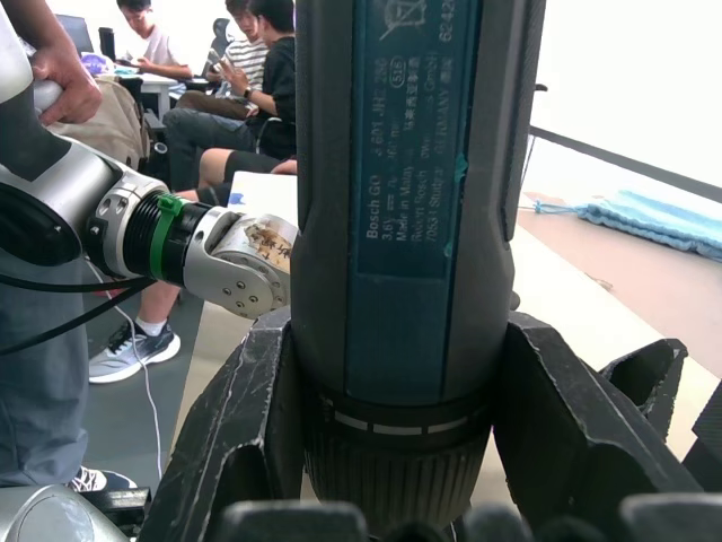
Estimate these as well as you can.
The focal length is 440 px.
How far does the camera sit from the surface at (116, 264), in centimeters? 26.8
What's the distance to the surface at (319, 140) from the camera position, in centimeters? 6.2
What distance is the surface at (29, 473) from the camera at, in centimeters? 82.9
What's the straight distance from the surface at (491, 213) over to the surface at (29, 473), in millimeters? 1071
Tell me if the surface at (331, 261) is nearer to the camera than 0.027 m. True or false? False
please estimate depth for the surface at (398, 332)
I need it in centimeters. 6.7
